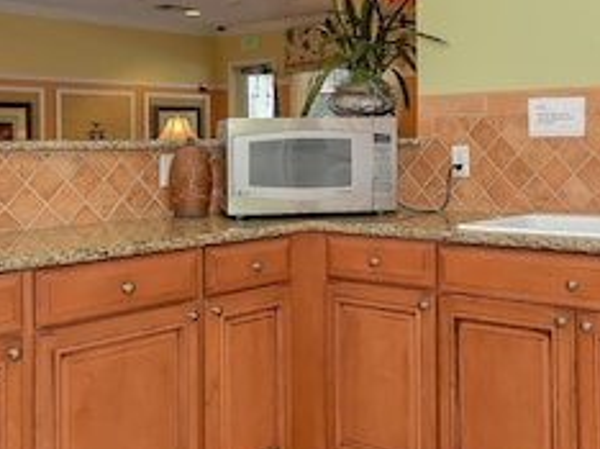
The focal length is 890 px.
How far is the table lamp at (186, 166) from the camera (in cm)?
282.8
